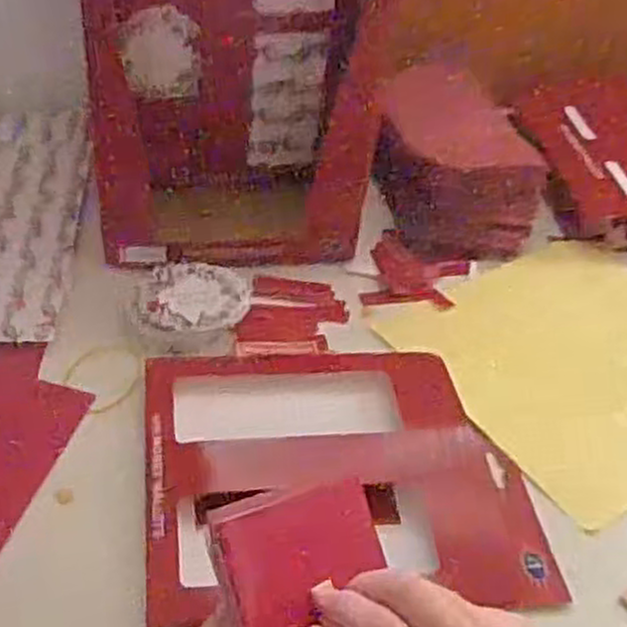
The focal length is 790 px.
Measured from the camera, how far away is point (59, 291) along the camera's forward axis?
58.8 cm

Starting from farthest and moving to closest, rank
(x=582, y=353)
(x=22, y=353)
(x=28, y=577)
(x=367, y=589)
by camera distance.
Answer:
1. (x=582, y=353)
2. (x=22, y=353)
3. (x=28, y=577)
4. (x=367, y=589)

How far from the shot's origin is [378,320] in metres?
0.612

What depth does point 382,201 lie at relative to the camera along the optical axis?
2.311 ft

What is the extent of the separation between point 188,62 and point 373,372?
0.285 meters

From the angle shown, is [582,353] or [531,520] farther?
[582,353]

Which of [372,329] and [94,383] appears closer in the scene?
[94,383]

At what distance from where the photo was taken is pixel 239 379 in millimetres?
538

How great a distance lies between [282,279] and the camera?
629 mm

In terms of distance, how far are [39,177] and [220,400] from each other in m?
0.306

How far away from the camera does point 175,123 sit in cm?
64.7

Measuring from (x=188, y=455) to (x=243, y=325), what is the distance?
0.139 metres

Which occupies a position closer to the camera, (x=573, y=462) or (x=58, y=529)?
(x=58, y=529)

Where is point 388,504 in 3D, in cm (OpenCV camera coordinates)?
(4.5, 11.6, 47.6)

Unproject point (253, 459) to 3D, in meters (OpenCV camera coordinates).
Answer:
(-0.038, 0.092, 0.490)

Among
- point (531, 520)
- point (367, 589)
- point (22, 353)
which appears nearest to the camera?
point (367, 589)

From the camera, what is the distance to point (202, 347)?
566 millimetres

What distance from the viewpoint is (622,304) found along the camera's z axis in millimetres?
650

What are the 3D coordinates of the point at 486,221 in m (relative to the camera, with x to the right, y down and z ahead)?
(0.140, -0.072, 0.694)

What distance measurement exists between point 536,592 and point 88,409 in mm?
299

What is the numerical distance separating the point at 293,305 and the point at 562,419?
208 millimetres

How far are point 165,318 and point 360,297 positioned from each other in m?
0.159

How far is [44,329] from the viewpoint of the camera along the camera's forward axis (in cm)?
55.7
